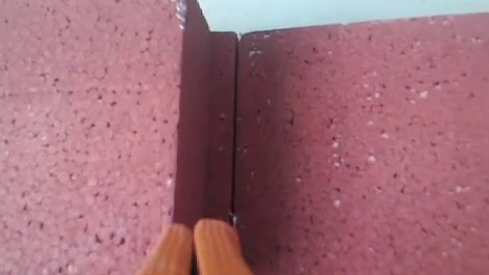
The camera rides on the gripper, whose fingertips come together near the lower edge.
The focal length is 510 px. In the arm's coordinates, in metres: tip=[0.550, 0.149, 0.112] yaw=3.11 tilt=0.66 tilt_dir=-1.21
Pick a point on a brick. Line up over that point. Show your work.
Brick: pixel (384, 131)
Spot straight below the gripper: (253, 259)
Gap right in the image ~ 0.052 m
Gap up in the image ~ 0.051 m
Image right, in the arm's axes = (cos(yaw), sin(yaw)) = (cos(3.11), sin(3.11)) = (-1.000, 0.032)
Image up, in the arm's axes = (-sin(yaw), cos(yaw)) = (-0.032, -1.000)
Move = gap right * image right + gap up * image up = 0.052 * (-1.000, 0.032) + 0.051 * (-0.032, -1.000) = (-0.054, -0.049) m
Target = tip + move = (0.550, 0.149) + (-0.054, -0.049) = (0.496, 0.100) m
Length of the move = sqrt((-0.054)**2 + (-0.049)**2) = 0.073 m
Lined up before moving (within 0.02 m)? 0.073 >= 0.02, so no
